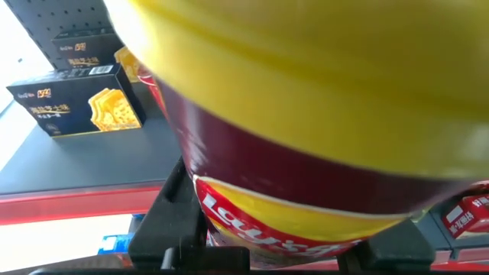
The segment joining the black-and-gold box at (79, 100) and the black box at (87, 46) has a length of 134 mm.
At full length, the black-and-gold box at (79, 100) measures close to 156 mm.
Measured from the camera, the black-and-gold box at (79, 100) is 365 mm away.
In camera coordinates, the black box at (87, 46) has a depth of 441 mm.
